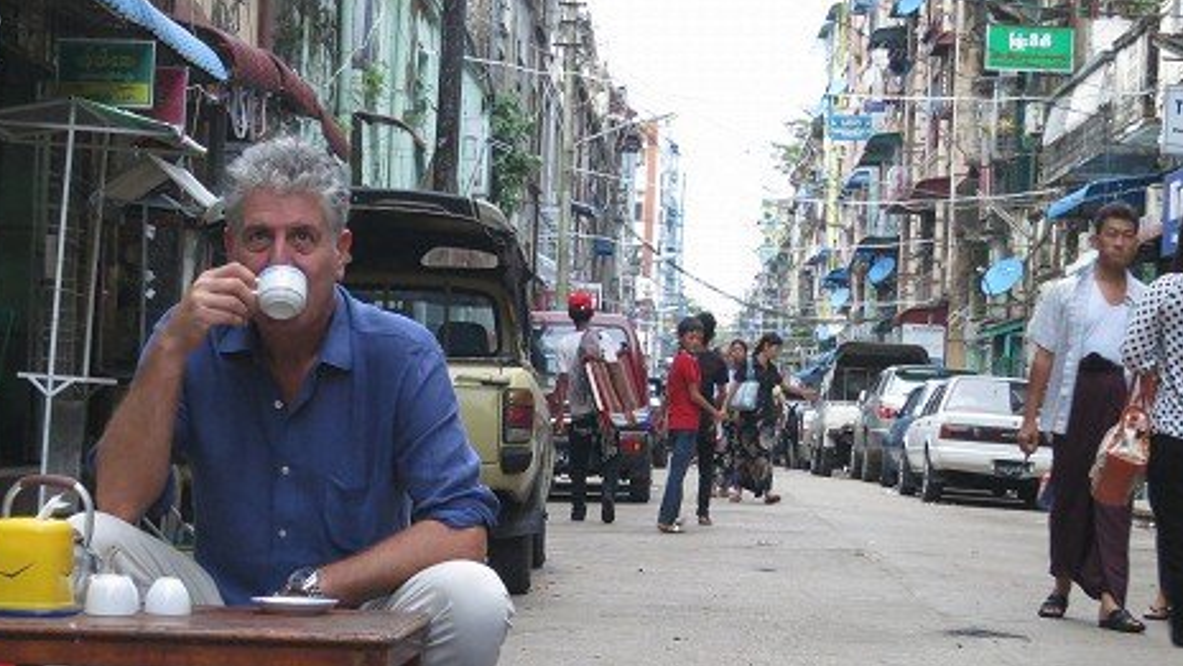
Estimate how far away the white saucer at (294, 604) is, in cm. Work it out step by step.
Edges: (253, 602), (336, 605)
True span ≈ 16.5 cm
Span in the image = √((336 - 253)² + (605 - 602)²) = 83 px
Focal length ≈ 2390 px
Depth = focal length × true span / span in the image = 2390 × 16.5 / 83 = 475.1 cm
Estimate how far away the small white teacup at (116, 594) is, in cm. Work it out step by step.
Edges: (83, 595), (140, 595)
True span ≈ 10.9 cm
Span in the image = 140 - 83 = 57 px
Depth = focal length × true span / span in the image = 2390 × 10.9 / 57 = 457.0 cm
